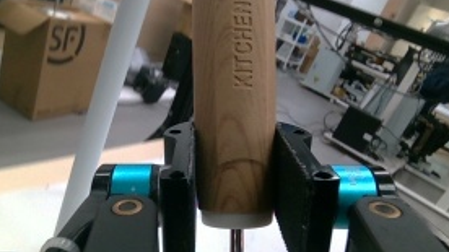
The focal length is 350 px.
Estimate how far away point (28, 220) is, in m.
0.35
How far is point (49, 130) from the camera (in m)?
1.74
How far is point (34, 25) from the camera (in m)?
1.52
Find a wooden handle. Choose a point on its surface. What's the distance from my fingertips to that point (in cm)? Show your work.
Where the fingertips would meet: pixel (230, 161), depth ≈ 11.4 cm
Wooden handle: pixel (235, 82), depth ≈ 9.8 cm
Forward = object depth − fingertip depth = 9.8 − 11.4 = -1.6 cm
Right of the fingertips ≈ 0.0 cm
Down from the fingertips ≈ -2.3 cm
Distance = √(forward² + right² + down²) = √((-1.6)² + 0.0² + (-2.3)²) = 2.8 cm
